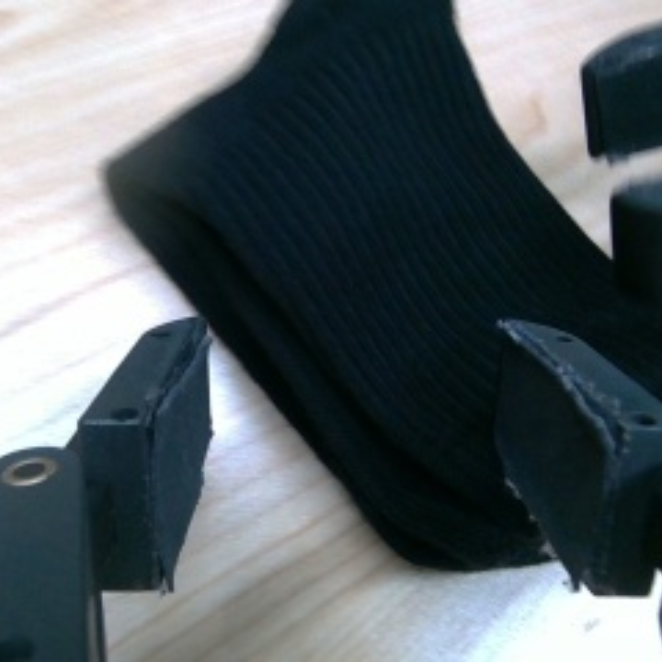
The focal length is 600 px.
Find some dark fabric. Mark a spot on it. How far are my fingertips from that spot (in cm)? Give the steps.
Where the fingertips would meet: pixel (346, 371), depth ≈ 11.4 cm
Dark fabric: pixel (332, 199), depth ≈ 11.5 cm
Ahead = object depth - fingertip depth = 11.5 - 11.4 = 0.1 cm
Right of the fingertips ≈ -0.3 cm
Down from the fingertips ≈ -3.3 cm
Distance = √(ahead² + right² + down²) = √(0.1² + (-0.3)² + (-3.3)²) = 3.3 cm
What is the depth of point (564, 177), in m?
0.179
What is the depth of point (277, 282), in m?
0.104
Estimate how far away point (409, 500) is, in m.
0.114
